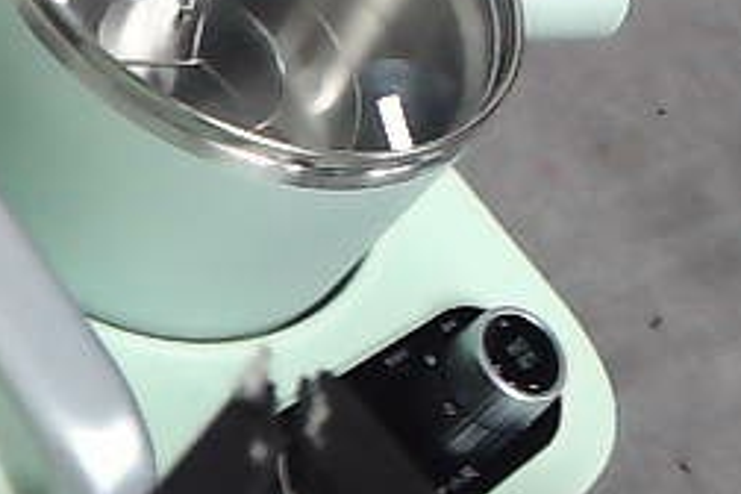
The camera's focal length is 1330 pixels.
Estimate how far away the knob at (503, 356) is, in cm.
38.8
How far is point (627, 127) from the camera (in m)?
0.62
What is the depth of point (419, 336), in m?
0.41
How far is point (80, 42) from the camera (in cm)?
30.9
